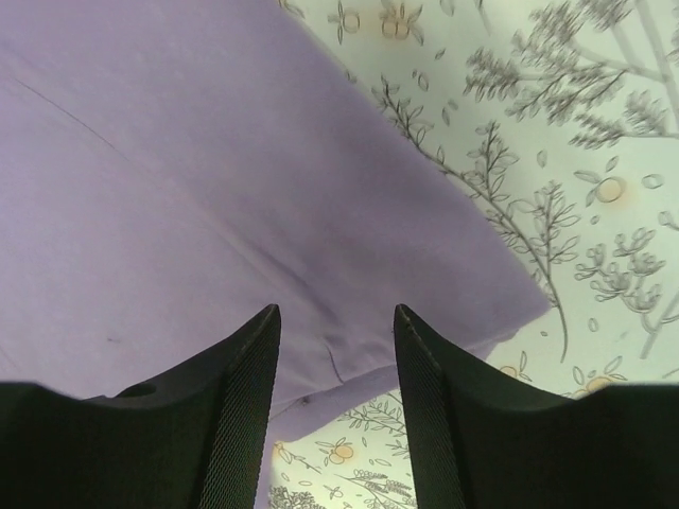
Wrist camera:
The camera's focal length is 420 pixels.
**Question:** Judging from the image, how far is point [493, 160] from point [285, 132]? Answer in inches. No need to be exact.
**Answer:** 3 inches.

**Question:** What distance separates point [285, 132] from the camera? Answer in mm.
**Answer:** 152 millimetres.

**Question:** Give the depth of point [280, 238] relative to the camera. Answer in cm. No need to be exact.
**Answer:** 17 centimetres.

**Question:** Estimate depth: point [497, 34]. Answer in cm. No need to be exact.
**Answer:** 13 centimetres.

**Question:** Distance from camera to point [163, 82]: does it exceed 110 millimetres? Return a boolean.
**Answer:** True

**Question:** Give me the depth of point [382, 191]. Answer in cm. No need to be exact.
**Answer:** 16 centimetres.

